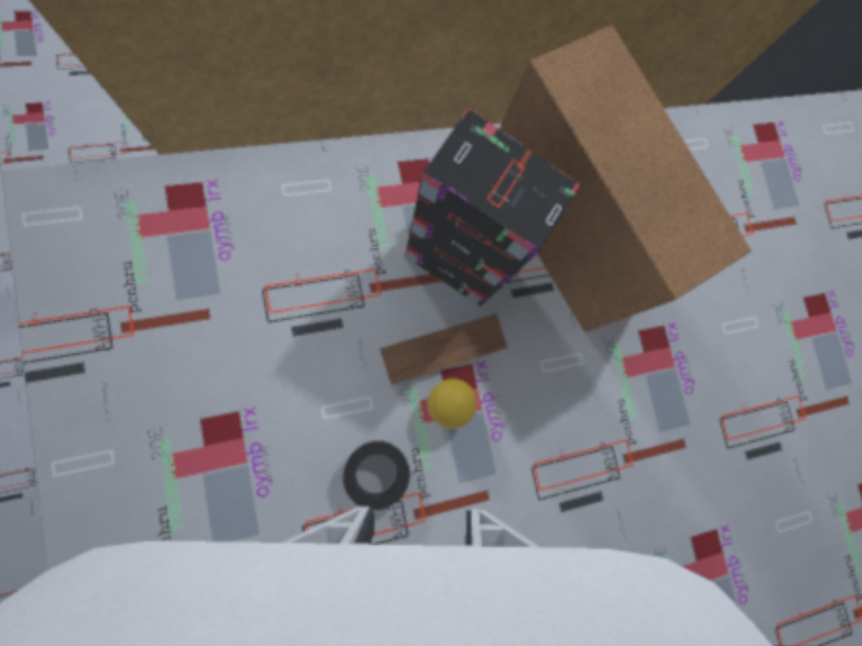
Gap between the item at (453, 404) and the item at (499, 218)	2.7in
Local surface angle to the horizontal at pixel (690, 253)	0°
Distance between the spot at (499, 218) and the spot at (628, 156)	4.3in
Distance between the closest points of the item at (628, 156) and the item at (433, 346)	2.6in
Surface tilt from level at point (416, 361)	0°
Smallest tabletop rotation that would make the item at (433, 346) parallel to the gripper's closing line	19°
